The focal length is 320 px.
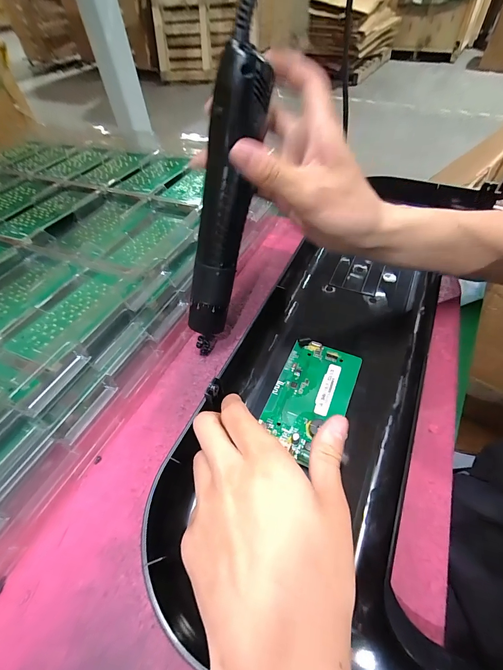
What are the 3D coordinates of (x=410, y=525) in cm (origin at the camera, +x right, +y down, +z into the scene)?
(10.4, 12.4, 20.9)

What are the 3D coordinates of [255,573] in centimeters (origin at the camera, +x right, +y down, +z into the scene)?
(0.2, 10.2, 13.7)

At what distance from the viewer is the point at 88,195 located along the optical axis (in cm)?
37.8

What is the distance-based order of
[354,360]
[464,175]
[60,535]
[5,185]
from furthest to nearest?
[464,175] → [5,185] → [354,360] → [60,535]

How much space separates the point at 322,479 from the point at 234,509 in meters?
0.053

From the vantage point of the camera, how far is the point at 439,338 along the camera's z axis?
30.1 centimetres

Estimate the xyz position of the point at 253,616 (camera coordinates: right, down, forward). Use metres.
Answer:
(0.001, 0.112, 0.128)

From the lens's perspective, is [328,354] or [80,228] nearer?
[328,354]

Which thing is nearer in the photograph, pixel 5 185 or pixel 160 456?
pixel 160 456

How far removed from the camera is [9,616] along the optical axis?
0.193m

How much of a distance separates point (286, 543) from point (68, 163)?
0.531m

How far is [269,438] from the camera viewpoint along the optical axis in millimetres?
186

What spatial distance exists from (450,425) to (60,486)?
29.7 centimetres

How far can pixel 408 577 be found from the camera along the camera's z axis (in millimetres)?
193

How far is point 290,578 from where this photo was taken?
13.4 centimetres

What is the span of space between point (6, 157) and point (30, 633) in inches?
22.79

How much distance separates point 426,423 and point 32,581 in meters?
0.292

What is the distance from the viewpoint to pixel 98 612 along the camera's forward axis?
0.627 ft

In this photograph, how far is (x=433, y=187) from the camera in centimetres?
39.0

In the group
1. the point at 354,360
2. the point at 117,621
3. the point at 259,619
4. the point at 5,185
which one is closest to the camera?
the point at 259,619

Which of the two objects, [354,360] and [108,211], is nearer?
[354,360]

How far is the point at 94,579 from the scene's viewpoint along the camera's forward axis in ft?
0.657

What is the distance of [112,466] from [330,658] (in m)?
0.185
